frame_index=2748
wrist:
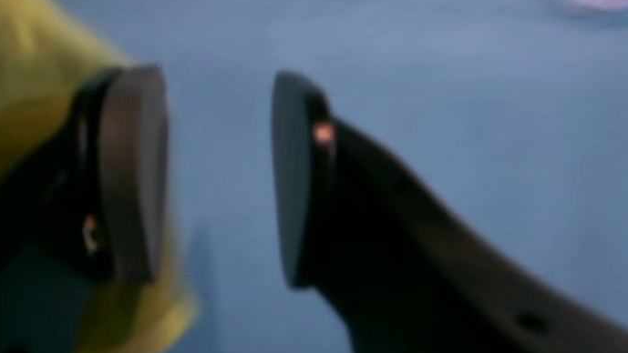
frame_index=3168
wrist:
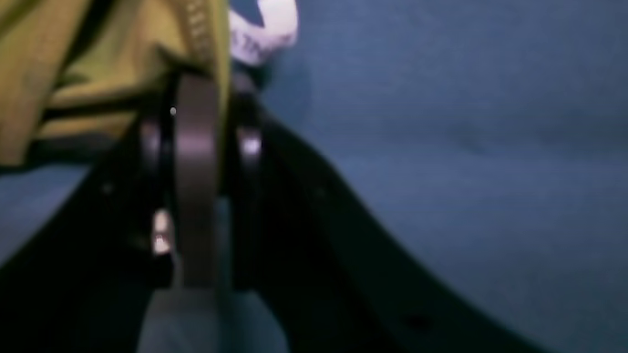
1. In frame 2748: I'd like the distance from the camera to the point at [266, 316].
Around 6.9 in
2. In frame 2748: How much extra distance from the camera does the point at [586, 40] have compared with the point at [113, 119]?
Around 5.9 in
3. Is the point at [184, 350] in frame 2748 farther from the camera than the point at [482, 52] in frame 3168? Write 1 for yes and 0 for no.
1
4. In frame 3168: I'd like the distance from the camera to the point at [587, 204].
Around 4.6 in
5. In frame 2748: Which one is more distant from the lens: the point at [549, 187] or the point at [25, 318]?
The point at [549, 187]
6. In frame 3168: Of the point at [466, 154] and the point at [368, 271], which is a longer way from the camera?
The point at [466, 154]
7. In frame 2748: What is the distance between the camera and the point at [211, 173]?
Around 6.5 in
